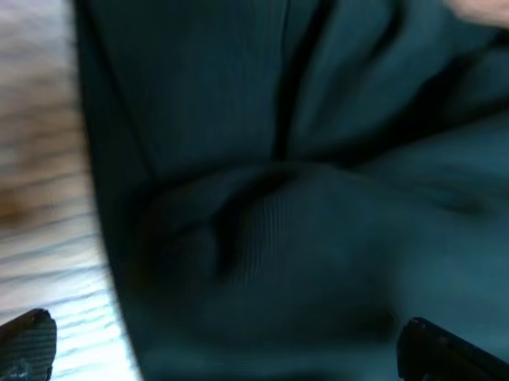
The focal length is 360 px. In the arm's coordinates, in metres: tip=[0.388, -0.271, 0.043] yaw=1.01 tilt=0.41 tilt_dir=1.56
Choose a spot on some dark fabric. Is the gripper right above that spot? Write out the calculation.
Dark fabric: pixel (338, 140)
Where the gripper would land: (190, 272)
Gap right in the image ≈ 0.063 m
Gap up in the image ≈ 0.045 m
Image right, in the arm's axes = (cos(yaw), sin(yaw)) = (cos(1.01), sin(1.01)) = (0.532, 0.847)
Image up, in the arm's axes = (-sin(yaw), cos(yaw)) = (-0.847, 0.532)
Move = gap right * image right + gap up * image up = 0.063 * (0.532, 0.847) + 0.045 * (-0.847, 0.532) = (-0.005, 0.077) m
Target = tip + move = (0.388, -0.271) + (-0.005, 0.077) = (0.383, -0.194) m
Length of the move = sqrt((-0.005)^2 + 0.077^2) = 0.077 m
Lined up (within 0.02 m)? 0.077 >= 0.02, so no
